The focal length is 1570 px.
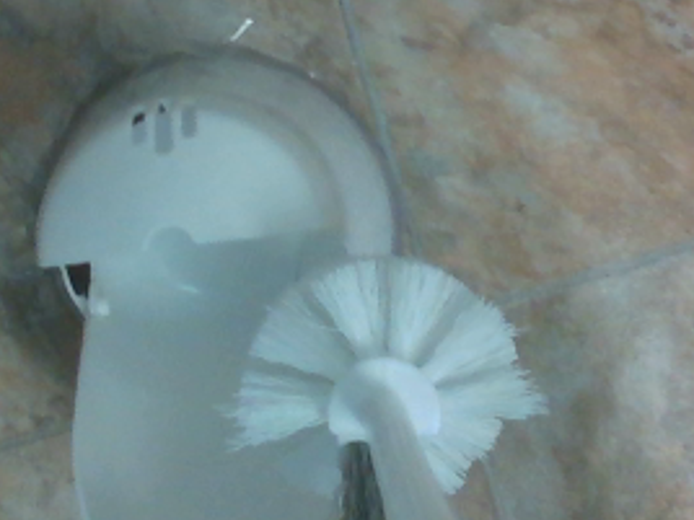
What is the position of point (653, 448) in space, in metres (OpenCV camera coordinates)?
(0.117, 0.072, 0.630)

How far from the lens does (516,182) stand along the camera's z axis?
619mm

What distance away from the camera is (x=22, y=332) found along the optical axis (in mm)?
625

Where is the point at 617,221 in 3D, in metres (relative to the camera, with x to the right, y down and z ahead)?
(0.103, -0.015, 0.621)

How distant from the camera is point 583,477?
0.63 m

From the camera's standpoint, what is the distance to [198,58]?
23.86 inches

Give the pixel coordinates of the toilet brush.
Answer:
(397,399)

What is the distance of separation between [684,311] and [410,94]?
0.13 meters

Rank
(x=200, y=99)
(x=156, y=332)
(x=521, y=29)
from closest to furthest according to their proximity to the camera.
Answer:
(x=200, y=99), (x=156, y=332), (x=521, y=29)

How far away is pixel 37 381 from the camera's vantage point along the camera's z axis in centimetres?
62.8

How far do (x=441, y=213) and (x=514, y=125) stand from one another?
44mm

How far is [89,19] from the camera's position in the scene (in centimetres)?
61.3

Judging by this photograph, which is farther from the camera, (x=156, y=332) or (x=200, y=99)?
(x=156, y=332)

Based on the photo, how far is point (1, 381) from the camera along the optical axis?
24.70 inches

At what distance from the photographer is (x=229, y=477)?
0.50 m

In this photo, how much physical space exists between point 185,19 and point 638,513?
0.26m

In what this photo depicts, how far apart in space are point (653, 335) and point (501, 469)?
0.08 m

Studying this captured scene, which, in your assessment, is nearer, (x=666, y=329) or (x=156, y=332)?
(x=156, y=332)
